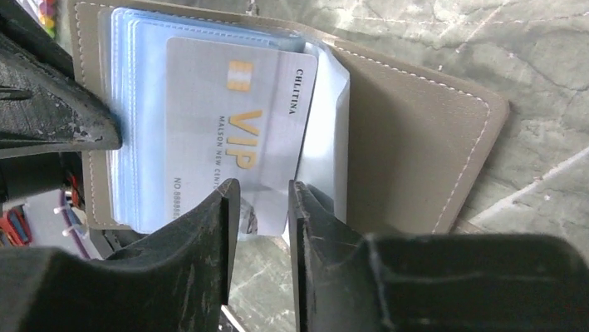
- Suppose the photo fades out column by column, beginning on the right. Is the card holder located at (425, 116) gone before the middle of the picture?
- yes
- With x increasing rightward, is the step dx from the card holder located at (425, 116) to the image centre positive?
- no
